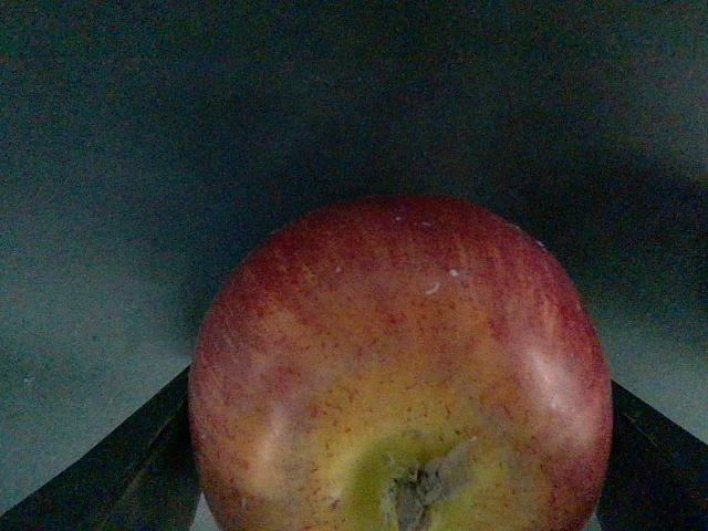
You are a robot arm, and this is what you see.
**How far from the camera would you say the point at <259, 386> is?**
6.1 cm

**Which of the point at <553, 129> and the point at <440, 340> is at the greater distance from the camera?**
the point at <553, 129>

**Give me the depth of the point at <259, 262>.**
6.7 cm

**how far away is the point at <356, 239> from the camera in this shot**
6.3 cm

